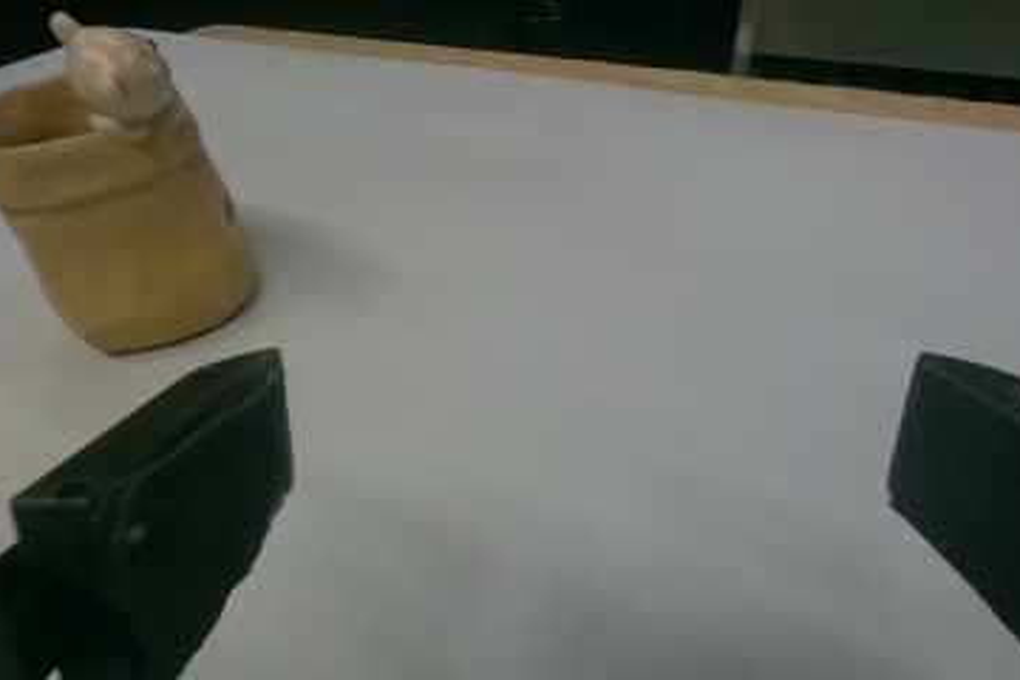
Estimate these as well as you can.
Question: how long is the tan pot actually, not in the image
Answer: 10.7 cm

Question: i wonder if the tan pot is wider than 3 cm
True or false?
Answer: true

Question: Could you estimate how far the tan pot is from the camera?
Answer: 19.3 cm

